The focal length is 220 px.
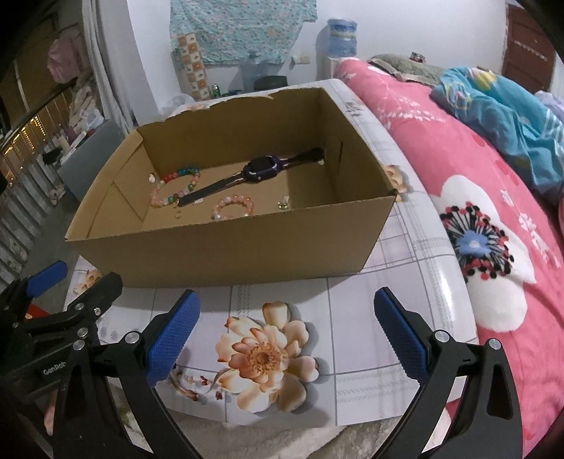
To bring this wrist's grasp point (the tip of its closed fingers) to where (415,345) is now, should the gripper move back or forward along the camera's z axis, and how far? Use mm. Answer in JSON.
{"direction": "back", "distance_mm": 67}

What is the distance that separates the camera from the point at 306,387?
0.155m

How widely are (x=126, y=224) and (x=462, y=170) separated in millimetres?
503

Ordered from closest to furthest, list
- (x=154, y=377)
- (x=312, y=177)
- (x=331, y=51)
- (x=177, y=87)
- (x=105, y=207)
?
1. (x=154, y=377)
2. (x=105, y=207)
3. (x=312, y=177)
4. (x=331, y=51)
5. (x=177, y=87)

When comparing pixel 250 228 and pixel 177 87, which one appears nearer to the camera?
pixel 250 228

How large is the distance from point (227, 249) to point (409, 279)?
0.174 m

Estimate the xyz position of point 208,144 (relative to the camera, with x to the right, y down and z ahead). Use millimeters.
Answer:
(-125, -136, 302)

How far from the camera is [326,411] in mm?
139

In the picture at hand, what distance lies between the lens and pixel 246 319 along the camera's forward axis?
0.647ft

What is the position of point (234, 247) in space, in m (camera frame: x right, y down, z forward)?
(-0.039, 0.011, 0.150)

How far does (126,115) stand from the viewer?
1263 mm

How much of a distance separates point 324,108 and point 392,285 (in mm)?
230

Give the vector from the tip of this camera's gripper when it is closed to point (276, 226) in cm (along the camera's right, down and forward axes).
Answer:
(-0.9, -4.0, 0.4)

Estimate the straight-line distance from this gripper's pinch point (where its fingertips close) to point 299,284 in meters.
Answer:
0.087

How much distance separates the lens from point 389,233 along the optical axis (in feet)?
0.744

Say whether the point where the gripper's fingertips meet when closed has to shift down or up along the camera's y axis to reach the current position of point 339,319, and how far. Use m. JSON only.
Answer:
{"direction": "down", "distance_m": 0.045}

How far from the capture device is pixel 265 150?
323 mm

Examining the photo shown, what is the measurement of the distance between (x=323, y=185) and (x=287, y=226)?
173mm

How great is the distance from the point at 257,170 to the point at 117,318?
28.1cm

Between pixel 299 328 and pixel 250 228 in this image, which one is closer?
pixel 250 228

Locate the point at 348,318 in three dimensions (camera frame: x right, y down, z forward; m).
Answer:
(0.056, 0.081, 0.188)

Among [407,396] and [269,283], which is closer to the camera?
[407,396]

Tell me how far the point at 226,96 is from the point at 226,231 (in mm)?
2176

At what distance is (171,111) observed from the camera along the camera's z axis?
1388 millimetres

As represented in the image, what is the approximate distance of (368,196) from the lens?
0.534ft

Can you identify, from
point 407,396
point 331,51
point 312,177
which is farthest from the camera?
point 331,51

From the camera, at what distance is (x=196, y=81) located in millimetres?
1489
